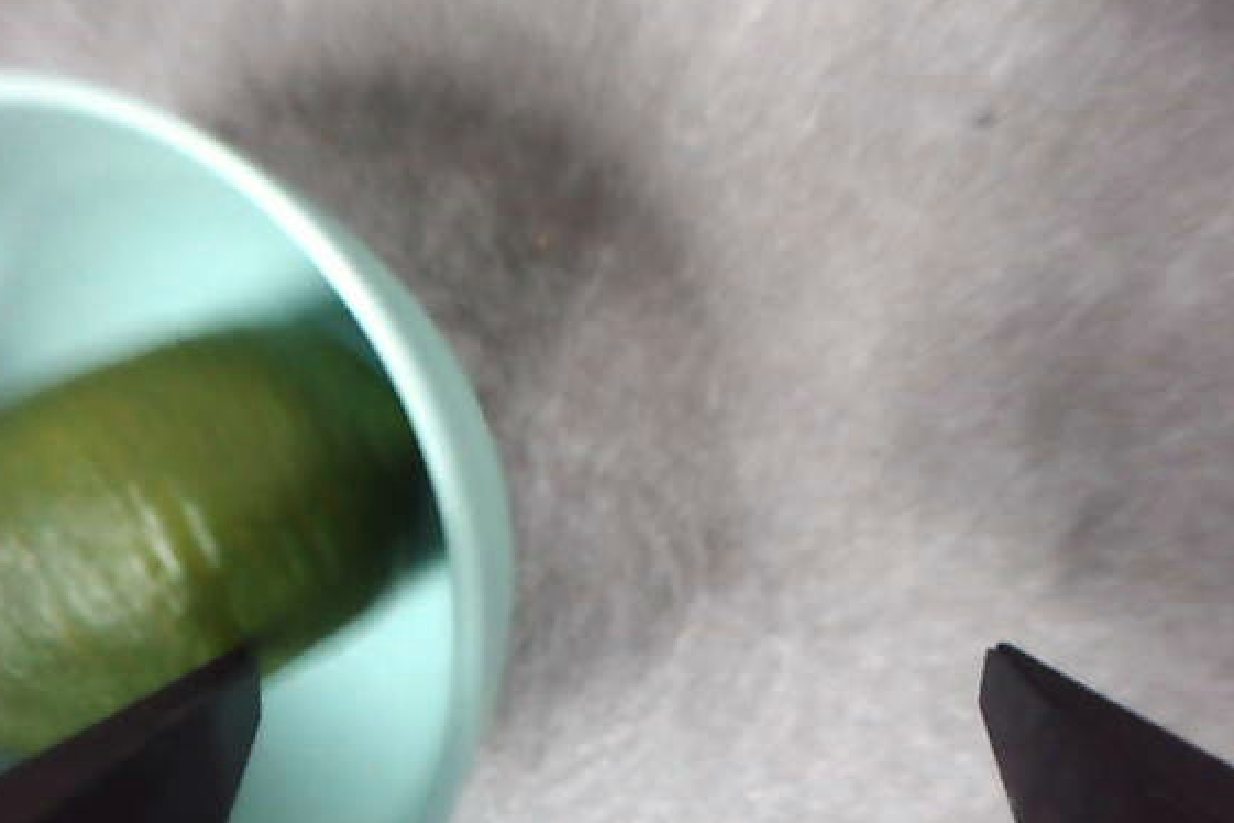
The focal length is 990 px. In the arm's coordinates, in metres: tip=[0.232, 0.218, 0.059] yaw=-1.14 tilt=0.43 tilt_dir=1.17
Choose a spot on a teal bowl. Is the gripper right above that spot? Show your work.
Teal bowl: at (82, 229)
Spot straight below the gripper: (688, 620)
Offset right in the picture ≈ -0.073 m
Offset up in the picture ≈ 0.056 m
Picture right, in the arm's axes = (cos(yaw), sin(yaw)) = (cos(-1.14), sin(-1.14)) = (0.418, -0.909)
Picture up, in the arm's axes = (-sin(yaw), cos(yaw)) = (0.909, 0.418)
Move = offset right · picture right + offset up · picture up = -0.073 · (0.418, -0.909) + 0.056 · (0.909, 0.418) = (0.020, 0.090) m
Target = tip + move = (0.232, 0.218) + (0.020, 0.090) = (0.252, 0.308) m
Distance to move = √(0.020² + 0.090²) = 0.092 m
Lined up (within 0.02 m)? 0.092 ≥ 0.02, so no
